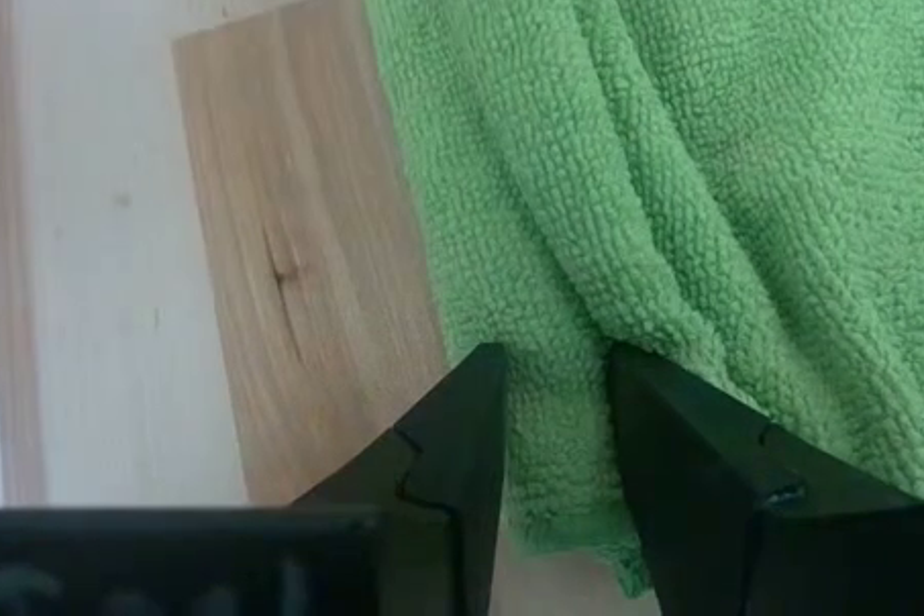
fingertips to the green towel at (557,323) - 1 centimeter.
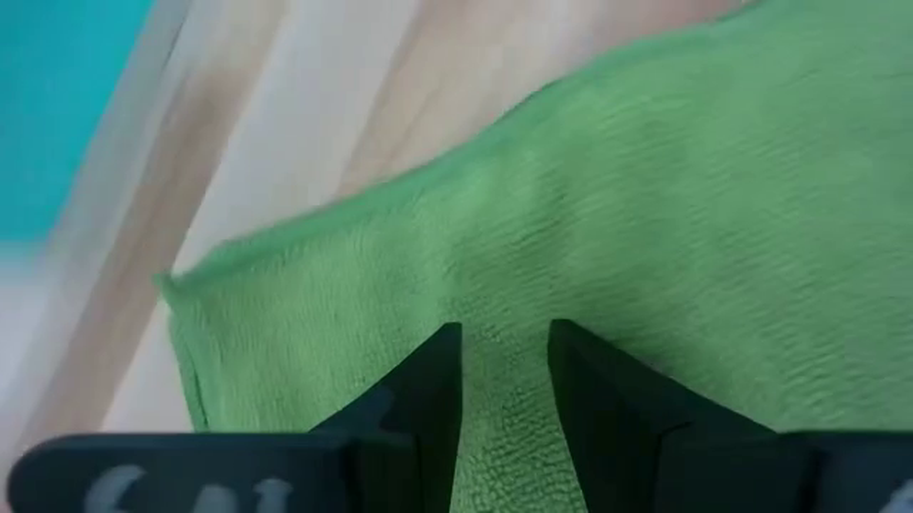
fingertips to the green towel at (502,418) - 2 centimeters.
